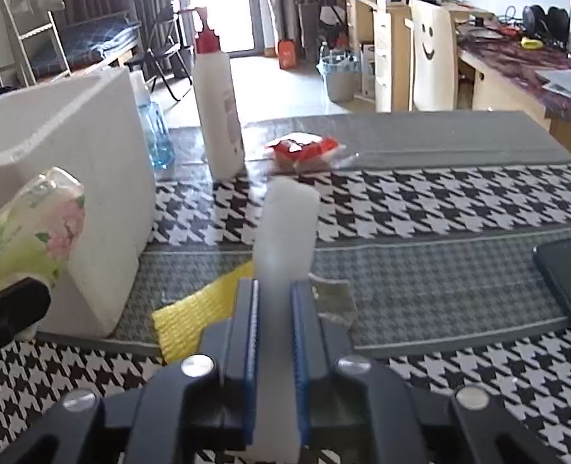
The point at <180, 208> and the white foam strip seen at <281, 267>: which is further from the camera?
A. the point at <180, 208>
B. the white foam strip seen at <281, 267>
A
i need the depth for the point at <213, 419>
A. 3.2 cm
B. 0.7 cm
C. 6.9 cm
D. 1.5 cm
C
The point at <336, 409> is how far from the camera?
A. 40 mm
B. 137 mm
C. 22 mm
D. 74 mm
D
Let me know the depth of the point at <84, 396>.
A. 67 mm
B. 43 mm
A
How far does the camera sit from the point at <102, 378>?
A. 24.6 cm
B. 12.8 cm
A
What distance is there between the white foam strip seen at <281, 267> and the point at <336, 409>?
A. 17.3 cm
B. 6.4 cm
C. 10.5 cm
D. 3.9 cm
B
